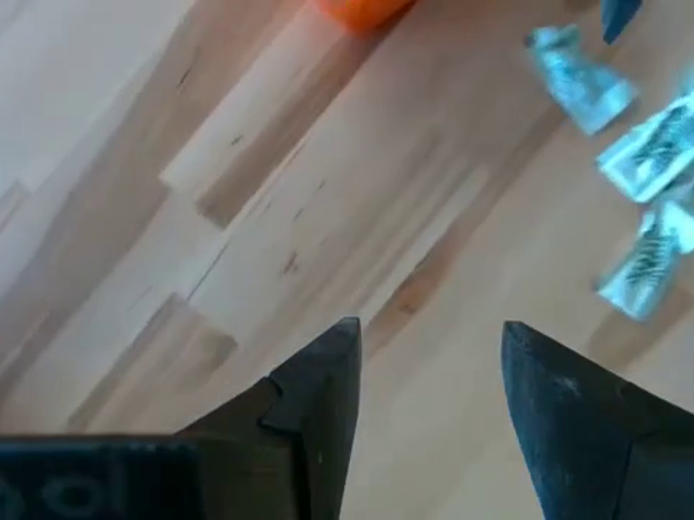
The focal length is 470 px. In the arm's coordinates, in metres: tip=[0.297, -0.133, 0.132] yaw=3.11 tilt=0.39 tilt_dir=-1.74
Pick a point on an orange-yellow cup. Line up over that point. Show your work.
Orange-yellow cup: pixel (360, 22)
Spot straight below the gripper: (400, 311)
Gap right in the picture ≈ -0.020 m
Gap up in the picture ≈ 0.138 m
Picture right, in the arm's axes = (cos(yaw), sin(yaw)) = (cos(3.11), sin(3.11)) = (-1.000, 0.032)
Picture up, in the arm's axes = (-sin(yaw), cos(yaw)) = (-0.032, -1.000)
Move = gap right · picture right + gap up · picture up = -0.020 · (-1.000, 0.032) + 0.138 · (-0.032, -1.000) = (0.016, -0.139) m
Target = tip + move = (0.297, -0.133) + (0.016, -0.139) = (0.313, -0.272) m
Distance to move = √(0.016² + (-0.139)²) = 0.140 m
Already lined up (within 0.02 m)? 0.140 ≥ 0.02, so no
